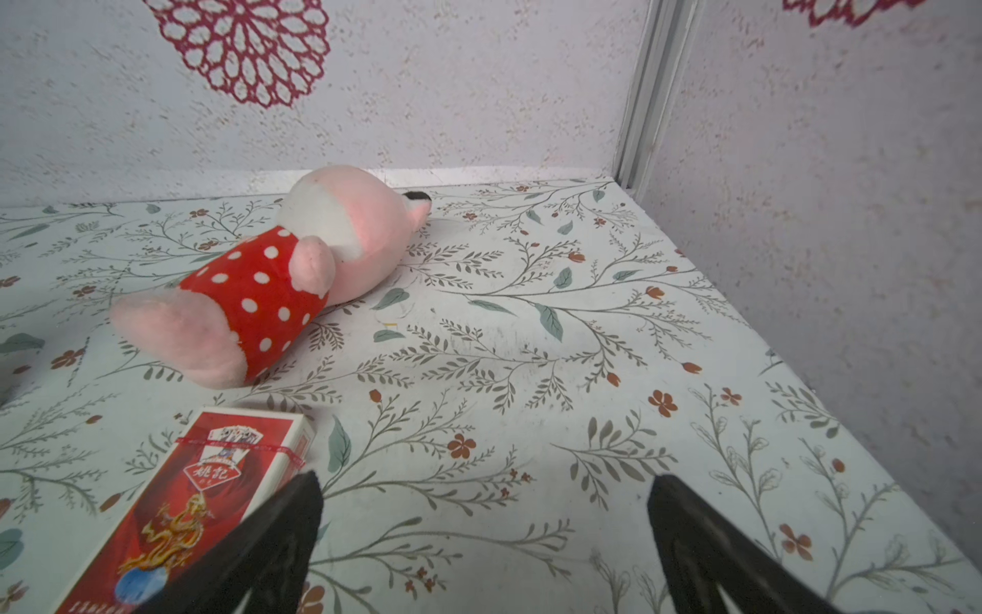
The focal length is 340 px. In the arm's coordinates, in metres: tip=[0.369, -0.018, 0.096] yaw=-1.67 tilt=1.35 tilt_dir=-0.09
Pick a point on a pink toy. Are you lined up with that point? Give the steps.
Pink toy: at (276, 277)
Where the gripper would land, going straight down: (486, 587)
Error right in the picture ≈ -0.126 m
Error up in the picture ≈ 0.128 m
Picture right, in the arm's axes = (cos(yaw), sin(yaw)) = (cos(-1.67), sin(-1.67)) = (-0.099, -0.995)
Picture up, in the arm's axes = (-sin(yaw), cos(yaw)) = (0.995, -0.099)
Move = error right × picture right + error up × picture up = -0.126 × (-0.099, -0.995) + 0.128 × (0.995, -0.099) = (0.140, 0.113) m
New position = tip + move = (0.369, -0.018) + (0.140, 0.113) = (0.509, 0.095) m
Distance to move = √(0.140² + 0.113²) = 0.180 m
Lined up (within 0.02 m)? 0.180 ≥ 0.02, so no
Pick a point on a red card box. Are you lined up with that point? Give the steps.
Red card box: at (213, 489)
Where the gripper would land, going straight down: (486, 587)
Error right in the picture ≈ -0.126 m
Error up in the picture ≈ 0.030 m
Picture right, in the arm's axes = (cos(yaw), sin(yaw)) = (cos(-1.67), sin(-1.67)) = (-0.099, -0.995)
Picture up, in the arm's axes = (-sin(yaw), cos(yaw)) = (0.995, -0.099)
Move = error right × picture right + error up × picture up = -0.126 × (-0.099, -0.995) + 0.030 × (0.995, -0.099) = (0.042, 0.122) m
New position = tip + move = (0.369, -0.018) + (0.042, 0.122) = (0.411, 0.104) m
Distance to move = √(0.042² + 0.122²) = 0.129 m
Lined up (within 0.02 m)? 0.129 ≥ 0.02, so no
